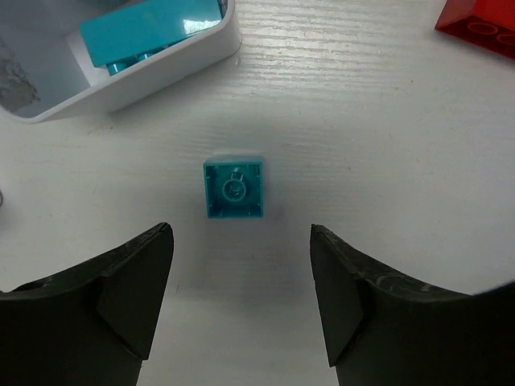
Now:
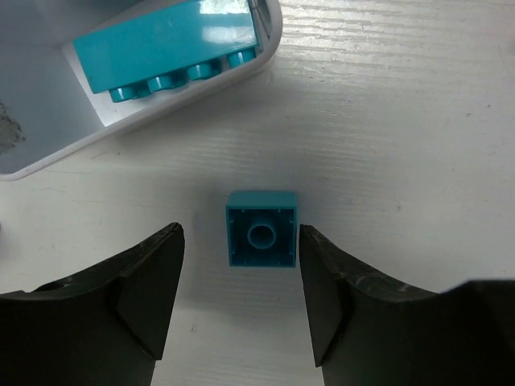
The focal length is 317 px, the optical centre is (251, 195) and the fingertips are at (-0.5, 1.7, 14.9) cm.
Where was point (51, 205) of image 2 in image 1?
[51, 176]
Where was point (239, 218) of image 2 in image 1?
[214, 174]
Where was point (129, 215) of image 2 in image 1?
[121, 183]
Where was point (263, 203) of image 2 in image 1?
[234, 161]
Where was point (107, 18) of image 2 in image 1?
[104, 13]
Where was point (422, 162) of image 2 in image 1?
[365, 129]
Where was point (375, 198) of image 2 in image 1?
[329, 161]
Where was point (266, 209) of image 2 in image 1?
[237, 165]
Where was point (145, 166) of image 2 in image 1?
[134, 139]
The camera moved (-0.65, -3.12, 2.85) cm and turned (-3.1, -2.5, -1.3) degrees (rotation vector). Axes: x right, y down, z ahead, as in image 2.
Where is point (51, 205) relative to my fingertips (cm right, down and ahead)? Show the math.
Same point in image 1: (51, 176)
Lens distortion: small
Without the rotation = (51, 176) rotated by (3.1, 2.5, 1.3) degrees = (70, 155)
Disparity in y = 155 - 205 = -50 px
Pixels from centre = 155 - 195 = -40 px
Depth = (focal length * move down - pixels from centre * move ahead) / disparity = (317 * (-3.12) - (-40) * 2.85) / (-50) = (-989.04 - (-114)) / (-50) = -875.04 / (-50) = 17.5 cm
Right of the camera ~ -11.2 cm
Down from the camera ~ 0.5 cm
From the fingertips = (right, down, depth) - fingertips = (-11.2, 0.5, 17.5) - (-0.5, 1.7, 14.9) = (-10.7, -1.2, 2.6) cm
Between the fingers? no
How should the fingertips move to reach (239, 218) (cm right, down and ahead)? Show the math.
Same point in image 1: (214, 174)
Lens distortion: small
Without the rotation = (214, 174) rotated by (3.1, 2.5, 1.3) degrees = (228, 156)
Disparity in y = 156 - 218 = -62 px
Pixels from centre = 156 - 195 = -39 px
Depth = (focal length * move down - pixels from centre * move ahead) / disparity = (317 * (-3.12) - (-39) * 2.85) / (-62) = (-989.04 - (-111.15)) / (-62) = -877.89 / (-62) = 14.2 cm
Right of the camera = (x - centre x) * depth / focal length = (239 - 251) * 14.2 / 317 = -0.5 cm
Down from the camera = (y - centre y) * depth / focal length = (218 - 195) * 14.2 / 317 = 1.0 cm
From the fingertips = (right, down, depth) - fingertips = (-0.5, 1.0, 14.2) - (-0.5, 1.7, 14.9) = (0.0, -0.7, -0.7) cm
Between the fingers? maybe
